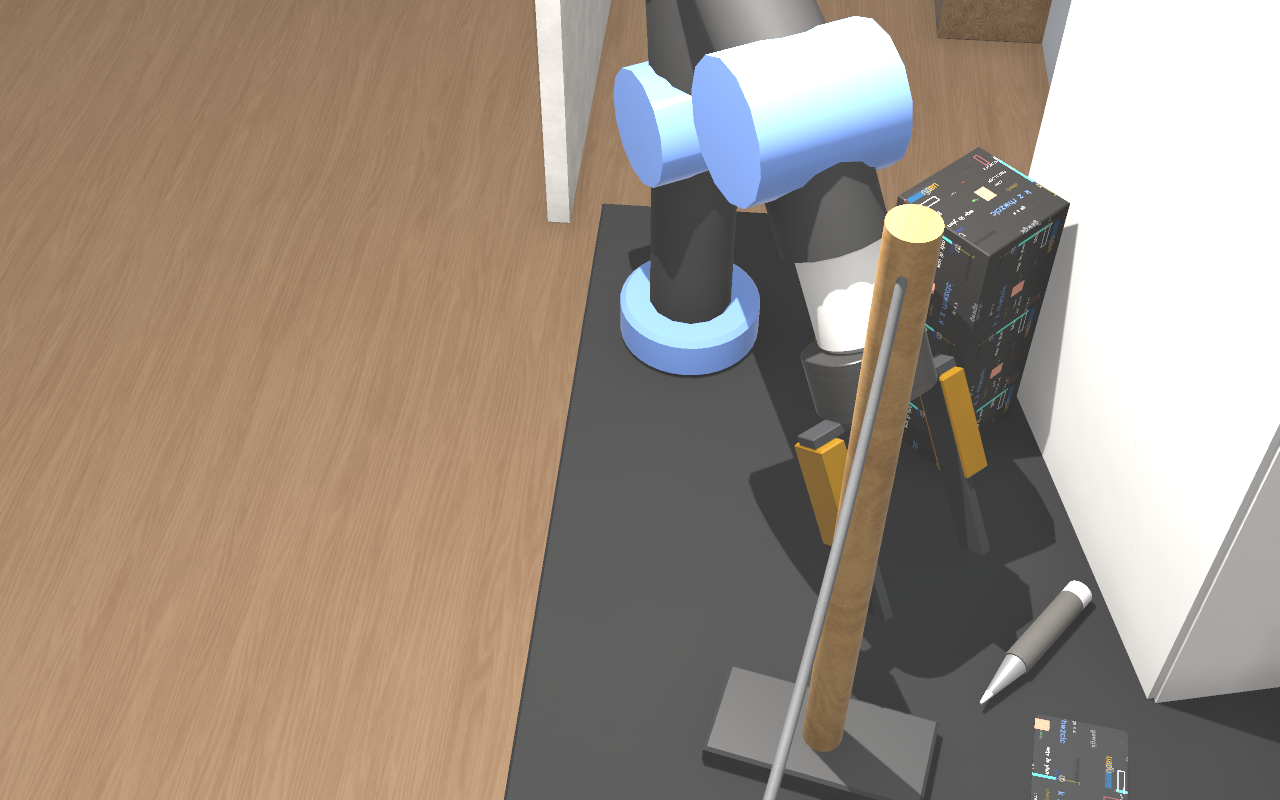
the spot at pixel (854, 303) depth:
761 mm.
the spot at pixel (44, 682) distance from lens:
1628 mm.
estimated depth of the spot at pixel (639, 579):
951 mm.
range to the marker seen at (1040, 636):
902 mm.
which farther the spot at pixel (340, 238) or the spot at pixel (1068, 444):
The spot at pixel (340, 238).
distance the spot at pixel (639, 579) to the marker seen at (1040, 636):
251 mm.
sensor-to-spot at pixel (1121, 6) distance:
829 mm.
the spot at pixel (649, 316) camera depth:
1064 mm.
